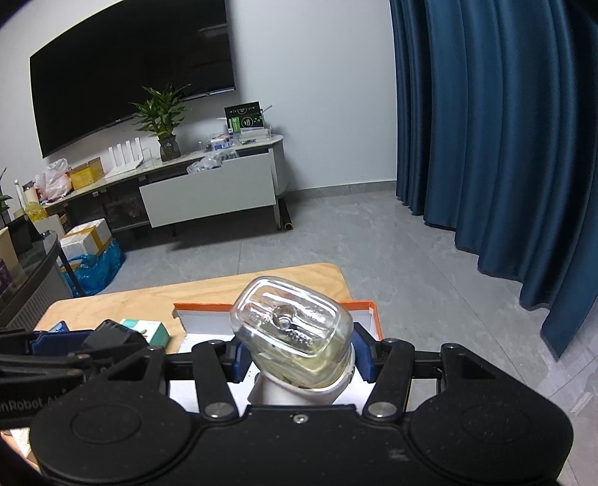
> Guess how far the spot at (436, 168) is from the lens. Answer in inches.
45.1 inches.
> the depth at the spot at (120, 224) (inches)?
50.5 inches.
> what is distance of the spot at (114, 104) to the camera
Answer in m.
1.140 meters.
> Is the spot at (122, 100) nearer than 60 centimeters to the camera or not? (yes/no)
No.
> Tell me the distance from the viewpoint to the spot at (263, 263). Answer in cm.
117.9 centimeters.
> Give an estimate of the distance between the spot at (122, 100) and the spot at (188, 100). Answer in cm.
41.8 centimeters.
